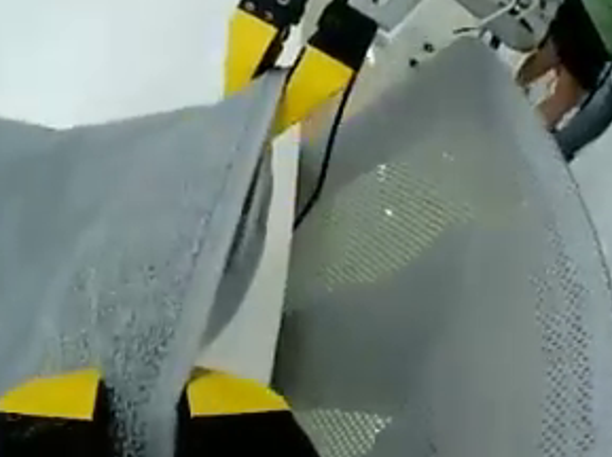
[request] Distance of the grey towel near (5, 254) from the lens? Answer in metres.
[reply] Approx. 0.201 metres.
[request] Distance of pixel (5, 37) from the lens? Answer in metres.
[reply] Approx. 0.303 metres.
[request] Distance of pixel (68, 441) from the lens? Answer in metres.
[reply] Approx. 0.069 metres.
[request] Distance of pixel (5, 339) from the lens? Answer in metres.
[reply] Approx. 0.179 metres.
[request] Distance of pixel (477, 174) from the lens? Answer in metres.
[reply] Approx. 0.255 metres.
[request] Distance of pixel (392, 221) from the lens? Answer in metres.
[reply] Approx. 0.282 metres.
